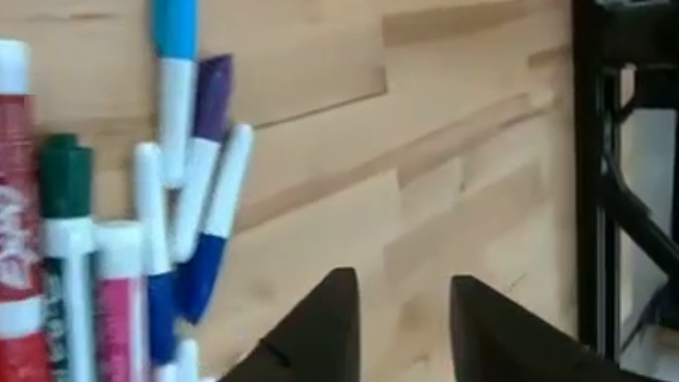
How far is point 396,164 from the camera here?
335 mm

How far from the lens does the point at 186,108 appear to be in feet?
0.74

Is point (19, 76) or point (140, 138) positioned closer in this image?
point (19, 76)

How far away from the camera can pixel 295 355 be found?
7.2cm

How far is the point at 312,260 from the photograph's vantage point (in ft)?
0.97

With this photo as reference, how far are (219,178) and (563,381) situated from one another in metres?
0.19

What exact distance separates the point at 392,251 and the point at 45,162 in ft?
0.64

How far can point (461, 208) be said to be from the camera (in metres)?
0.39

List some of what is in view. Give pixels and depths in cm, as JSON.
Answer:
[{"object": "markers", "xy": [56, 256], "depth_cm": 19.8}]

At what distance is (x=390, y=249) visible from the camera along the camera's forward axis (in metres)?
0.34

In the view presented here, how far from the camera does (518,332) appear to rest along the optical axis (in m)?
0.08

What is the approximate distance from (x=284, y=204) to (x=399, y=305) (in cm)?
11.4

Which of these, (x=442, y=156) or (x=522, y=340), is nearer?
(x=522, y=340)

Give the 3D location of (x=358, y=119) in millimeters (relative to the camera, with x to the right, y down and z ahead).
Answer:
(10, -37, 308)

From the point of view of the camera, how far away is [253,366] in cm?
7.0

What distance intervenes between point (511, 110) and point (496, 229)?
86mm

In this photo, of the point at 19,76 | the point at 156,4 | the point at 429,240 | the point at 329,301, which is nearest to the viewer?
the point at 329,301

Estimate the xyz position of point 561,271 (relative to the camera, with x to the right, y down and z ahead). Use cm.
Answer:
(19.9, 7.2, 53.0)
